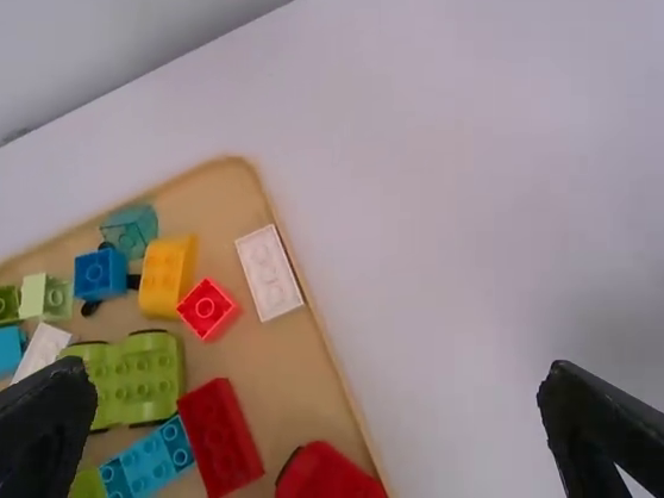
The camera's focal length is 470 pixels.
Tell me which way, left or right, the TCP should go for the red block at <229, 462>. Left.
Up or down, in the image from the gripper's camera, to point the fingers at the red block at <229, 462>? Down.
What forward distance along the tool axis separates the fingertips from the white block at <271, 280>? [mm] 203 mm.
Does the yellow block at <168, 259> appear on the left or right relative to the tool tip? Left.
In which lateral direction, left or right, does the white block at <271, 280> sit relative to the gripper? Left.
In gripper-forward terms, how far away is the yellow block at <168, 259> from the tips? [mm] 221 mm.
How far does the TCP still need to travel forward to reach the level of the red block at <229, 462>? [mm] 116 mm.
